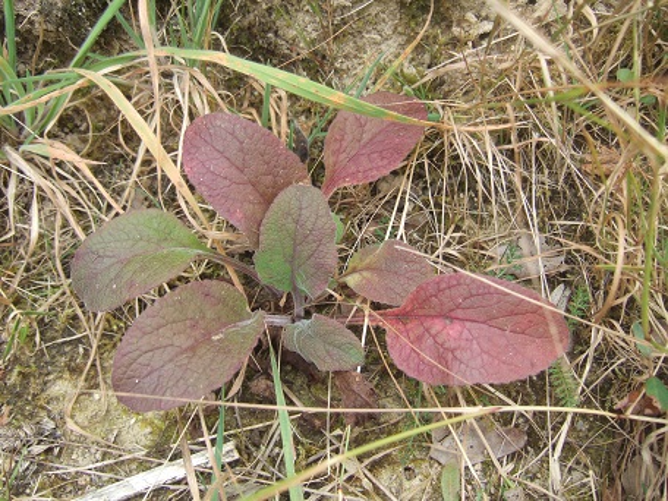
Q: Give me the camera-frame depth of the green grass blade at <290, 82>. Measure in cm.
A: Approx. 33.3 cm.
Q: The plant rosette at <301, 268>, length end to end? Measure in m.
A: Approx. 0.179 m.
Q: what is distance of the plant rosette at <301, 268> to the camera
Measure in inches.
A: Approx. 13.3 in.
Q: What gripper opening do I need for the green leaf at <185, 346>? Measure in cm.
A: Approx. 3.7 cm.
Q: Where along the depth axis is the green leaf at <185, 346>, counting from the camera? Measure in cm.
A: Approx. 32.8 cm.
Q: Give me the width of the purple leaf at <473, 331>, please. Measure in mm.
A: Approx. 38 mm.
